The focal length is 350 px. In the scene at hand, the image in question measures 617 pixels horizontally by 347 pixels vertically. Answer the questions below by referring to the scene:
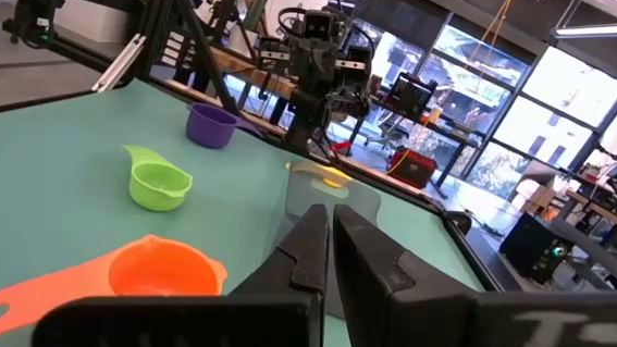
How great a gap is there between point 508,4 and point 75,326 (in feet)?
17.350

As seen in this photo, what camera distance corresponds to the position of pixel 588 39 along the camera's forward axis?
4303mm

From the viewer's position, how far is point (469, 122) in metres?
4.687

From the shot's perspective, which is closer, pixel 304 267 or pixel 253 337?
pixel 253 337

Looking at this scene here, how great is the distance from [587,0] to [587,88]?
1.065m

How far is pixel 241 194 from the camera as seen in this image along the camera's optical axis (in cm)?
50.5

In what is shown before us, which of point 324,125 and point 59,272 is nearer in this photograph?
point 59,272

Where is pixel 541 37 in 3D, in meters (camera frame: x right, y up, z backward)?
(2.888, 1.685, -4.328)

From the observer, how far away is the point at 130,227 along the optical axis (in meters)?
0.346

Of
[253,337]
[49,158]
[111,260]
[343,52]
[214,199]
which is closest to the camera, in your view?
[253,337]

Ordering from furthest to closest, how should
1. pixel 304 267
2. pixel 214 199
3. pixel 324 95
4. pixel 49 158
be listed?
pixel 324 95, pixel 214 199, pixel 49 158, pixel 304 267

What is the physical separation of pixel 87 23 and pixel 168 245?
4.120 m

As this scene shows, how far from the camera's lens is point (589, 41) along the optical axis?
4.309 metres

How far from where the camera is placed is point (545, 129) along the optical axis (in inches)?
184.60

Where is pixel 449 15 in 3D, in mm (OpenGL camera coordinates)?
(1763, 1965, -4344)

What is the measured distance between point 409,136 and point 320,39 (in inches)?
160.62

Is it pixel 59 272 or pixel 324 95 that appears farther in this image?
pixel 324 95

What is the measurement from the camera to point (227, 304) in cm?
3.4

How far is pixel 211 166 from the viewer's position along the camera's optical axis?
1.772 ft

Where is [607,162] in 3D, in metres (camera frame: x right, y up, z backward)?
(3.112, 0.113, -3.674)

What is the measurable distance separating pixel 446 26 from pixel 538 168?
7.549 feet

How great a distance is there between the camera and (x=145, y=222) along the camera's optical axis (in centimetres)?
36.2
